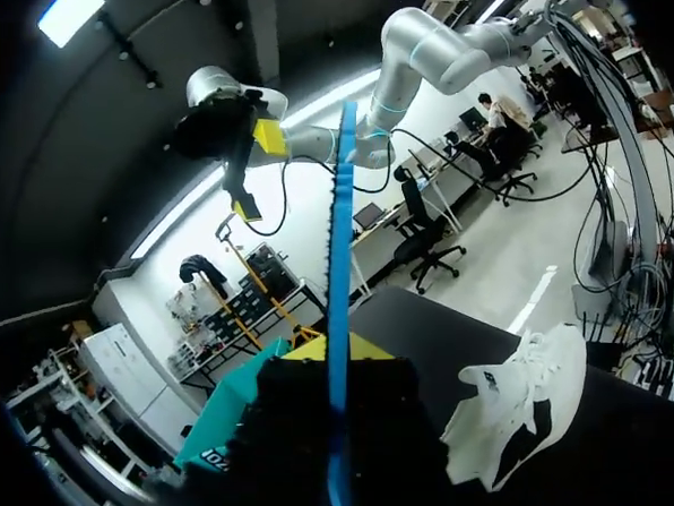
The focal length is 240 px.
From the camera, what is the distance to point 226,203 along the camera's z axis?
3083 mm

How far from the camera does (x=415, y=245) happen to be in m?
2.193

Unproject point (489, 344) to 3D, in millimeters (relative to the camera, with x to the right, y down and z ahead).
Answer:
(265, 160, 332)

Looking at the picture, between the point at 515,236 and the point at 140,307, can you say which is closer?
the point at 515,236

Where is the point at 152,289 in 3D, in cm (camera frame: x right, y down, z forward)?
(-299.3, 59.8, 298.0)

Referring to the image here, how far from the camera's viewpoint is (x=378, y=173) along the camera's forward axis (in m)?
3.273

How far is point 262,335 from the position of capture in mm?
3200

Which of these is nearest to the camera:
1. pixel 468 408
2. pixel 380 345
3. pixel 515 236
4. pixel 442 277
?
pixel 468 408

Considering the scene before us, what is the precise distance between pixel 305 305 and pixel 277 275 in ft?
2.536

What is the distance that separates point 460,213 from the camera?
3288 millimetres

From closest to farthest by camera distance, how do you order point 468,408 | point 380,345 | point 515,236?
1. point 468,408
2. point 380,345
3. point 515,236

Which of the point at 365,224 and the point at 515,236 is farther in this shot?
the point at 365,224

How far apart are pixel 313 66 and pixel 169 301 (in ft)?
14.092

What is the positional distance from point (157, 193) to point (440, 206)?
4.168m

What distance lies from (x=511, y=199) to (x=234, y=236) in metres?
3.670

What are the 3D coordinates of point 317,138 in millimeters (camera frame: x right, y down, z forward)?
(-46, -269, 516)

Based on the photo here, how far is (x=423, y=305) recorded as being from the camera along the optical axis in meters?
0.616

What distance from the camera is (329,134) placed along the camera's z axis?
0.535 meters

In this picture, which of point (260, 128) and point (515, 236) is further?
point (515, 236)

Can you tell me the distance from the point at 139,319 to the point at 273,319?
2.133m

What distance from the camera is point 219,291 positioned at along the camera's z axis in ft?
8.267

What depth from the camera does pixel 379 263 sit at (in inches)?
133.47

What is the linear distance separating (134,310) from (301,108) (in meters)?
3.876
